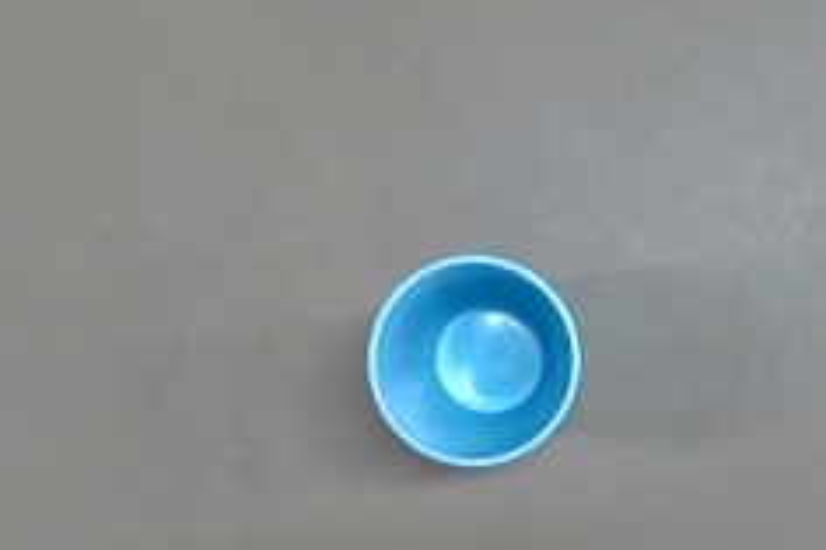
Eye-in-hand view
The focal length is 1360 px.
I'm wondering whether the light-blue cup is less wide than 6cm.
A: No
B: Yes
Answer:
A
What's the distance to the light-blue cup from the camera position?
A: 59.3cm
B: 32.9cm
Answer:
A
